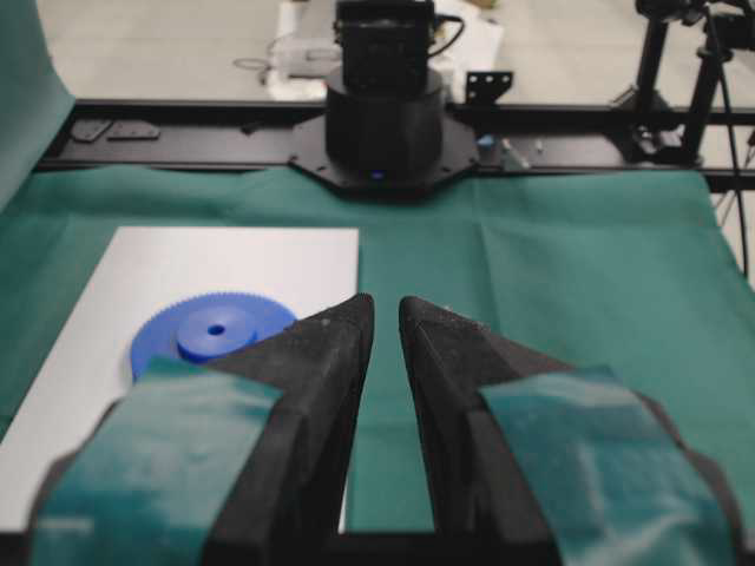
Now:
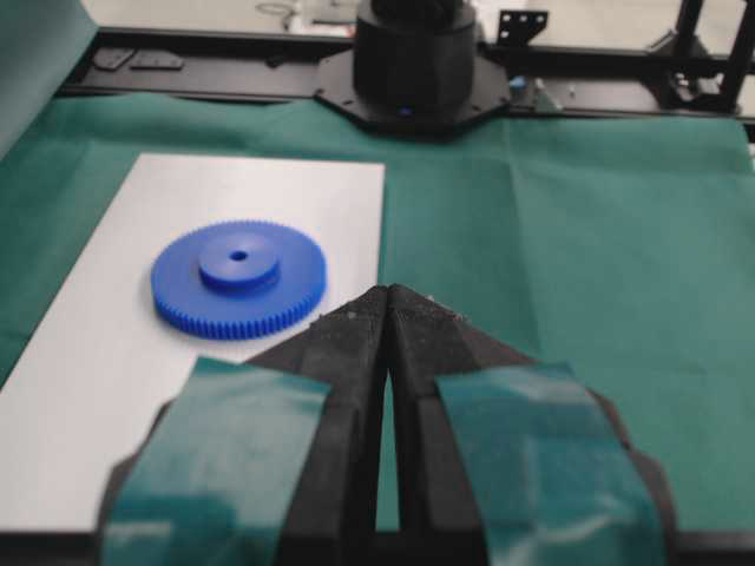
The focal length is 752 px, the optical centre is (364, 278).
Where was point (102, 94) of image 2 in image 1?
[80, 168]
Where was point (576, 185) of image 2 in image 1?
[545, 243]
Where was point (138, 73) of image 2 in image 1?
[116, 144]
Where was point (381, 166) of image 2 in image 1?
[355, 232]
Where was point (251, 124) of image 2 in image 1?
[228, 193]
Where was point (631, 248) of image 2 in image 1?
[601, 304]
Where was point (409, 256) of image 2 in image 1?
[385, 321]
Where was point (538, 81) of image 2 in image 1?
[505, 142]
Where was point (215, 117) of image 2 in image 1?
[192, 187]
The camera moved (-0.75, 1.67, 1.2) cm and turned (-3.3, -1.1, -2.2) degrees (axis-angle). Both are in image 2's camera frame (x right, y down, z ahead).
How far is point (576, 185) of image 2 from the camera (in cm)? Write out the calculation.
Match in image 1: (545, 243)
Lens distortion: small
Corrected for the turn = (545, 243) rotated by (3.3, 1.1, 2.2) degrees = (563, 206)
Disparity in y = 206 − 185 = 21 px
Pixels from centre = 206 − 278 = -72 px
Depth = (focal length × move down − pixels from centre × move ahead) ÷ disparity = (752 × 1.67 − (-72) × 1.2) ÷ 21 = (1255.84 − (-86.4)) ÷ 21 = 1342.24 ÷ 21 = 63.9 cm
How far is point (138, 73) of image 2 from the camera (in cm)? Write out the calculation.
Match in image 1: (116, 144)
Lens distortion: small
Corrected for the turn = (116, 144) rotated by (3.3, 1.1, 2.2) degrees = (135, 91)
Disparity in y = 91 − 73 = 18 px
Pixels from centre = 91 − 278 = -187 px
Depth = (focal length × move down − pixels from centre × move ahead) ÷ disparity = (752 × 1.67 − (-187) × 1.2) ÷ 18 = (1255.84 − (-224.4)) ÷ 18 = 1480.24 ÷ 18 = 82.2 cm
